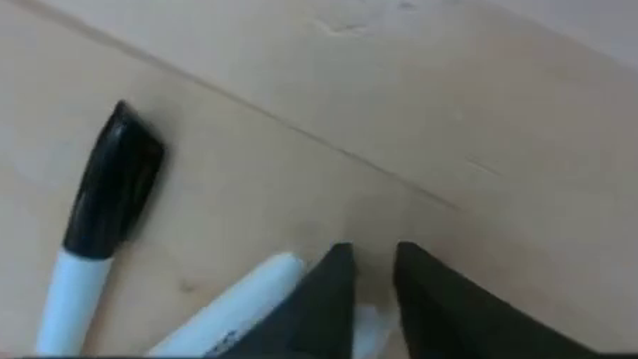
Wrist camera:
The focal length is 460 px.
Query: To grab the black-capped marker at (90, 248), should the gripper head left or right in the camera's view?
Result: Left.
Query: If a sheet were pulled sideways across the picture so it covered the black-capped marker at (90, 248) before the white-bodied marker at (235, 311), which side would it come from, right or left?
Result: Left.
